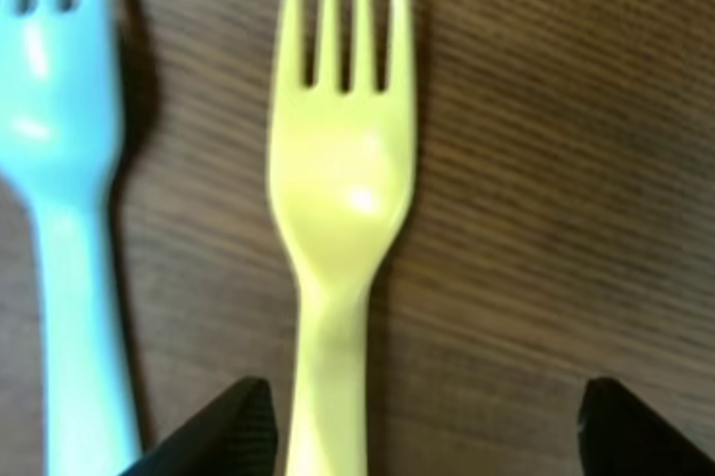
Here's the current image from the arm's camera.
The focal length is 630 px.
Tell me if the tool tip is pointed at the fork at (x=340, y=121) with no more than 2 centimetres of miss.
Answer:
No.
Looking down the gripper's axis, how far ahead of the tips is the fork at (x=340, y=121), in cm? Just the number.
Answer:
3.2
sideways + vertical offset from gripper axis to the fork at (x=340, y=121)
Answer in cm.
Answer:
left 1.5, up 3.4
